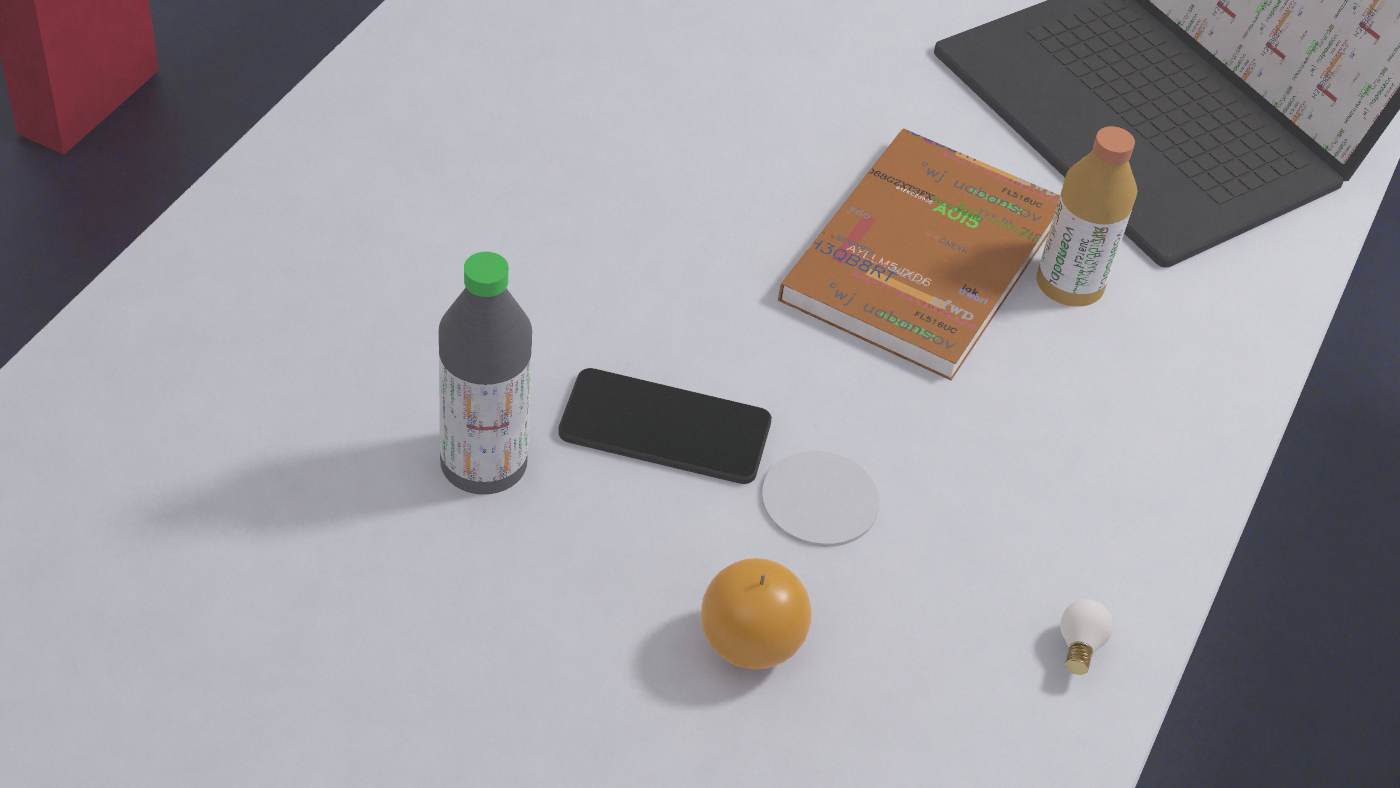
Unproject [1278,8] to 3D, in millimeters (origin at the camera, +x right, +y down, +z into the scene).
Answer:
(519, -346, 1842)

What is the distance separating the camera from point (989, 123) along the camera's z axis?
6.018 feet

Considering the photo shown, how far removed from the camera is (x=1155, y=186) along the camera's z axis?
1780 millimetres

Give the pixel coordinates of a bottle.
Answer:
(1089, 222)

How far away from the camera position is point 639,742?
138.0 centimetres

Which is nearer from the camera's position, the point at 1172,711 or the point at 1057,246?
the point at 1057,246

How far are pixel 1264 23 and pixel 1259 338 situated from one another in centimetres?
33.8

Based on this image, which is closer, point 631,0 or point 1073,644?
point 1073,644

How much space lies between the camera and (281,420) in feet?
5.044

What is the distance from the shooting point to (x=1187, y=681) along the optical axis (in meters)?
2.320

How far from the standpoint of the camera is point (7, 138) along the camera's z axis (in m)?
2.734

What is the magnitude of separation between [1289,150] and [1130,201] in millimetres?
288

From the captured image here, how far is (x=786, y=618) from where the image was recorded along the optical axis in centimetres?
138.3

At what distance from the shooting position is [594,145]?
1.770m

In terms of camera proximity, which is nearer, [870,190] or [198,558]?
[198,558]

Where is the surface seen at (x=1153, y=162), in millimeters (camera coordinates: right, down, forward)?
(398, -203, 1800)

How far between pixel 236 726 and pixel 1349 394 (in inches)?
68.01

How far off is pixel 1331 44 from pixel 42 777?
1.226m
